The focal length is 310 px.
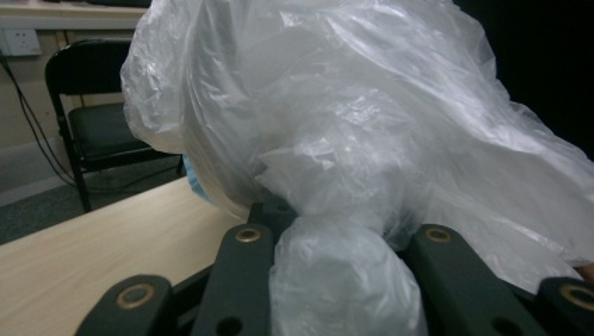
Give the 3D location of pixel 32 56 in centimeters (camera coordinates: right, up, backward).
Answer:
(-103.9, 43.9, -118.7)

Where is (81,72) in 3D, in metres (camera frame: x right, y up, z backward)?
(-0.594, 0.266, -0.832)

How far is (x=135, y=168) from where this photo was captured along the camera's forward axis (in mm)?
1645

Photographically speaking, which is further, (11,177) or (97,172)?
(97,172)

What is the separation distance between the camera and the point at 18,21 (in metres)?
1.103

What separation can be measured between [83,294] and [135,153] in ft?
2.646

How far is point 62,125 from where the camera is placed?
94.5 centimetres

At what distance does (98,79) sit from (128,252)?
701 mm

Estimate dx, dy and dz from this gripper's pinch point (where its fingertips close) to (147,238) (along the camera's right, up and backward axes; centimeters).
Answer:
(-21.2, -8.8, -29.6)

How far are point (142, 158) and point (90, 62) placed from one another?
1.178 feet

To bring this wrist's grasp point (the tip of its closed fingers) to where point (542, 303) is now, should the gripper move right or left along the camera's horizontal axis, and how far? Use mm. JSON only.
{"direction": "right", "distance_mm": 39}

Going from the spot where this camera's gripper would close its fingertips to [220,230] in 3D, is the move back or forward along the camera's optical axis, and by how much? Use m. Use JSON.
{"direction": "forward", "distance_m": 0.328}

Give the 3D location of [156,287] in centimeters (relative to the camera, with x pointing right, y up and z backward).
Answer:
(-2.8, -2.4, -6.1)

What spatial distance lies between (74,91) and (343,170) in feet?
3.441

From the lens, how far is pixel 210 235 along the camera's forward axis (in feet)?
1.410

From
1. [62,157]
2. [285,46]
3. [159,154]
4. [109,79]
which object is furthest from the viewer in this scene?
[62,157]

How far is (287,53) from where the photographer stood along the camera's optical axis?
10.8 cm

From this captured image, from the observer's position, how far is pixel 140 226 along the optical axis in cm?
42.7

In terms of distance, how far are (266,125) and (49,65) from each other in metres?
0.971

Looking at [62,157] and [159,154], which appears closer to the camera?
[159,154]

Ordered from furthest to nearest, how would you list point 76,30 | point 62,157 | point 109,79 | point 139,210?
point 62,157
point 76,30
point 109,79
point 139,210

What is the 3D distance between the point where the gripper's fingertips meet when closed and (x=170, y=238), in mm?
364

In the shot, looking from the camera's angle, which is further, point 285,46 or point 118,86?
point 118,86

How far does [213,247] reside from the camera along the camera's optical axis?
41.3cm

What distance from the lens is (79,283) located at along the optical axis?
13.39 inches

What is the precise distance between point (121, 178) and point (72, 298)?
55.32 inches

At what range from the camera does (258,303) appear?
5.5 centimetres
